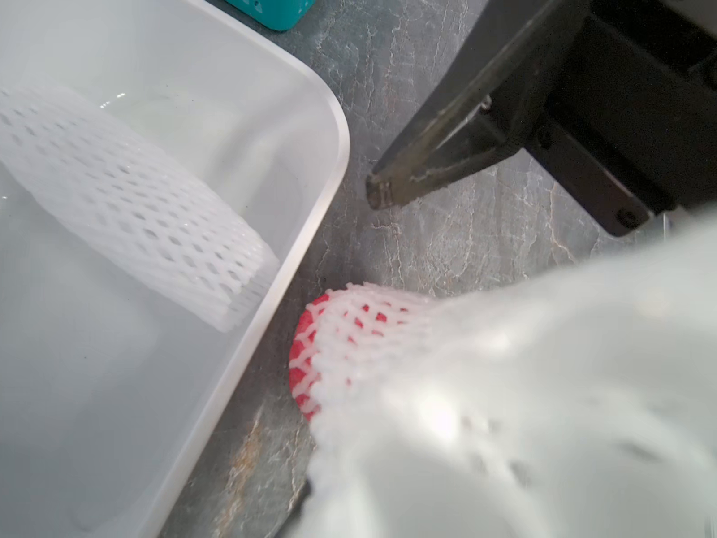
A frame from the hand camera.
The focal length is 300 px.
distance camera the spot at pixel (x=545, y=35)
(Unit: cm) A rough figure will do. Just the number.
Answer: 7
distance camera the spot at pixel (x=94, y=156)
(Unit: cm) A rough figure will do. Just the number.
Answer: 14
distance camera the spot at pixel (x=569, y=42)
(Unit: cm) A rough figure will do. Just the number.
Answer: 8
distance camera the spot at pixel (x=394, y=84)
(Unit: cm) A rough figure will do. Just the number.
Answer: 26
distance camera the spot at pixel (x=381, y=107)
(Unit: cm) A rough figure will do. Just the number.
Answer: 25
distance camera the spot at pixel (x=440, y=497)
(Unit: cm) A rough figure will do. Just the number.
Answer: 7
